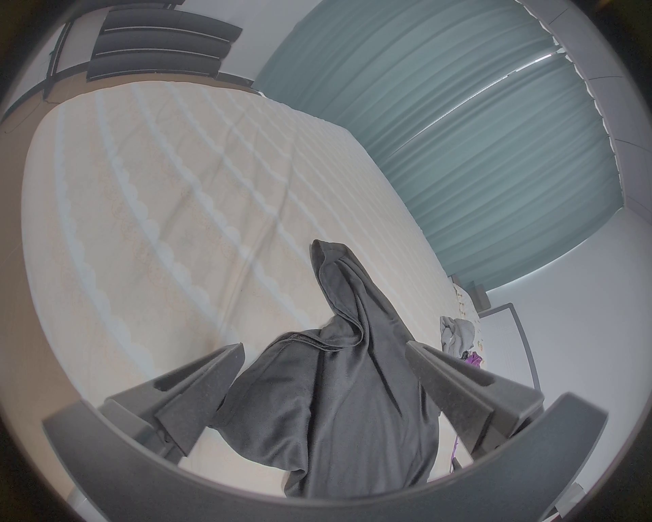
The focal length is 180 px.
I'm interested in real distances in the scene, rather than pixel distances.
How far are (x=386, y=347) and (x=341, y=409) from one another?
15.1 centimetres

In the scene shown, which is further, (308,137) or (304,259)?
(308,137)

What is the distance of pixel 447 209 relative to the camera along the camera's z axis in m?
1.300

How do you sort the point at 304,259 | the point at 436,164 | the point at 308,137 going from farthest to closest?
the point at 436,164, the point at 308,137, the point at 304,259

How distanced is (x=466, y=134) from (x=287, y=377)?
1745 mm

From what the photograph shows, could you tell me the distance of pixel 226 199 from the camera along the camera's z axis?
0.207 meters

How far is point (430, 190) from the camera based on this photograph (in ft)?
4.239

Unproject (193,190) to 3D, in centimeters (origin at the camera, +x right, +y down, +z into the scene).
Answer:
(-16.3, -8.7, 17.6)

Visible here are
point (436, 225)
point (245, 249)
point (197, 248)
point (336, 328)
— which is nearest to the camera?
point (197, 248)

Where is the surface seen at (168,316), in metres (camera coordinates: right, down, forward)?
(-0.138, 0.048, 0.118)

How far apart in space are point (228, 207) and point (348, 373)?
0.257 m

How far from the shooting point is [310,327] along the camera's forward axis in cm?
21.8

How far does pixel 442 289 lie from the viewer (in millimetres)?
916

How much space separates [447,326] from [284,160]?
80.1 cm

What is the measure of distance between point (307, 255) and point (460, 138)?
158.4cm

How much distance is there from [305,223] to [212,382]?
0.263m

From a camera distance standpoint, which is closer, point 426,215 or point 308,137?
point 308,137

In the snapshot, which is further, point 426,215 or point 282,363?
point 426,215

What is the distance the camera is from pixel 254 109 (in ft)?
1.162

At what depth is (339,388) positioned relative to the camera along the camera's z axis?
0.565ft

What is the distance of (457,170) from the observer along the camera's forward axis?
1.109 metres

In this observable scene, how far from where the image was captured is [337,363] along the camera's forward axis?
191 mm

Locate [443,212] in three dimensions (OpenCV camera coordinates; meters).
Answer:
(1.027, -0.418, 1.326)
